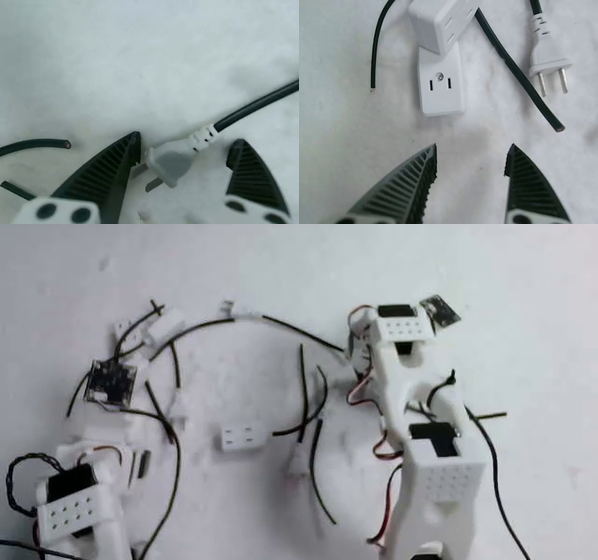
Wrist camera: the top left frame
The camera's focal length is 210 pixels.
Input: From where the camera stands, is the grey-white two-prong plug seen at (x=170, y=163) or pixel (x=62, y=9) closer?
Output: Pixel (x=62, y=9).
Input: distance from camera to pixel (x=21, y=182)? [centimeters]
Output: 13.6 cm.
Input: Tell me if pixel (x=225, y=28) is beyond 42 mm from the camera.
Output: Yes.
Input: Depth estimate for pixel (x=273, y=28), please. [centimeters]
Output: 9.1 cm.
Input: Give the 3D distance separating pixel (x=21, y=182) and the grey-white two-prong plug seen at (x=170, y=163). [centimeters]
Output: 9.7 cm.
